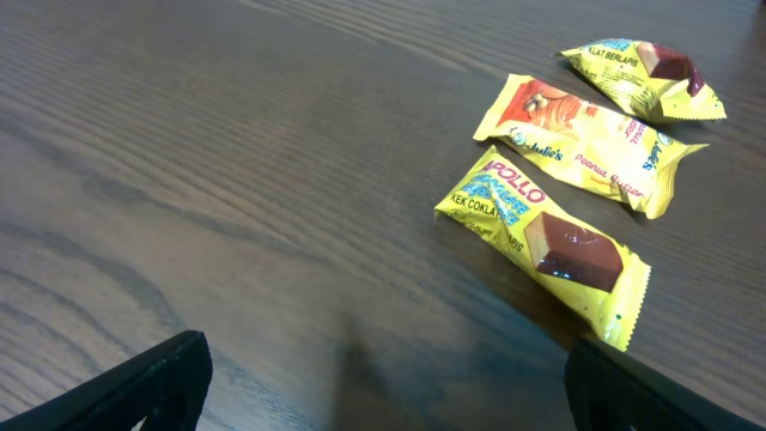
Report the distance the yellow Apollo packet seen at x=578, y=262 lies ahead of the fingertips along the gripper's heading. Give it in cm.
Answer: 8cm
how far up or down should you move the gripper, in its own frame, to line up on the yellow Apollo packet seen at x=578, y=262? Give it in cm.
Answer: Down by 3cm
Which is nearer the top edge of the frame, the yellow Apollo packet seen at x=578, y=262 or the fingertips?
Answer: The yellow Apollo packet seen at x=578, y=262
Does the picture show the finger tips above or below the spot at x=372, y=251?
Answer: Below
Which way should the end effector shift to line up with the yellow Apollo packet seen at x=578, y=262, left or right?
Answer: Right
